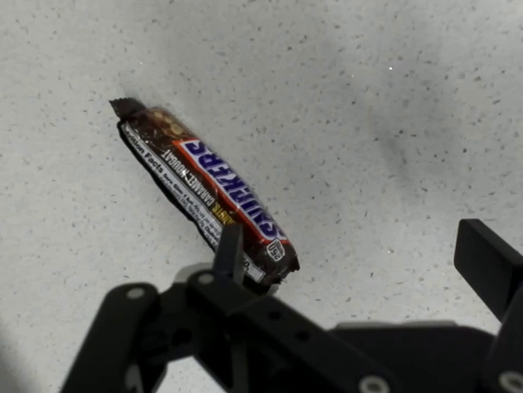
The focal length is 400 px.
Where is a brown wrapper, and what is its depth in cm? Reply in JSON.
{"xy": [197, 180], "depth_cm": 21.7}
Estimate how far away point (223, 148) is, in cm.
23.1
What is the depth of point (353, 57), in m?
0.20
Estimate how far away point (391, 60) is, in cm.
19.1
